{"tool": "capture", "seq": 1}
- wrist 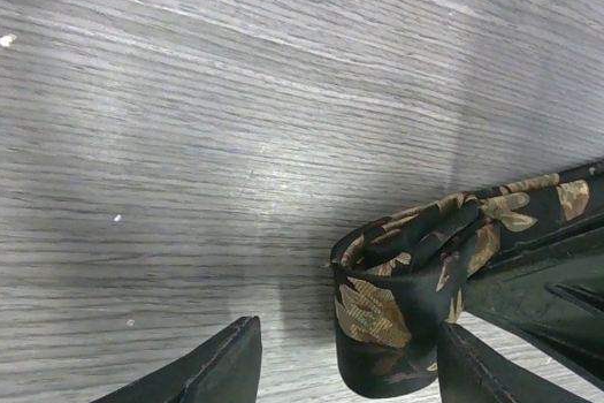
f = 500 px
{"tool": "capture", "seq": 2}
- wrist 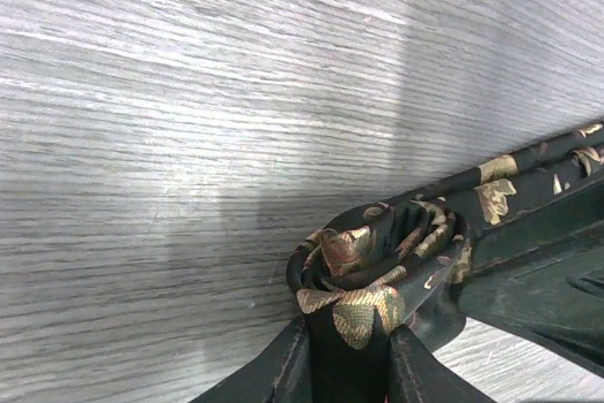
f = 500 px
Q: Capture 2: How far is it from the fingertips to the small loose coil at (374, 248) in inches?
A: about 1 inch
